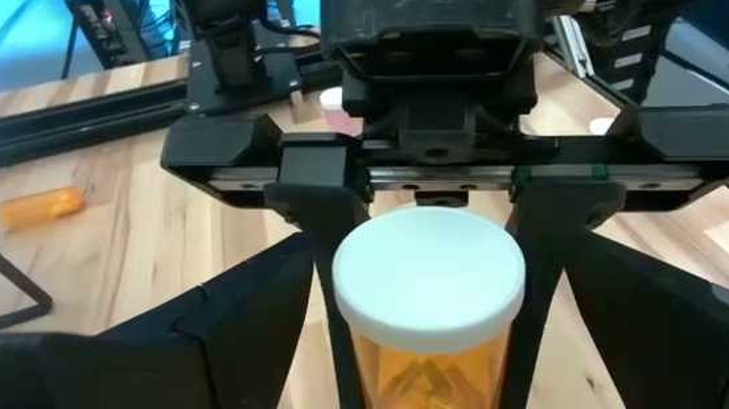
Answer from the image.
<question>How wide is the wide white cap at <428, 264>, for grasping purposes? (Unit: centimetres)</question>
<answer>My estimate is 4.4 centimetres.</answer>
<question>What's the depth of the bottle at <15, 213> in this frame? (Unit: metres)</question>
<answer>About 0.368 metres from the camera.</answer>
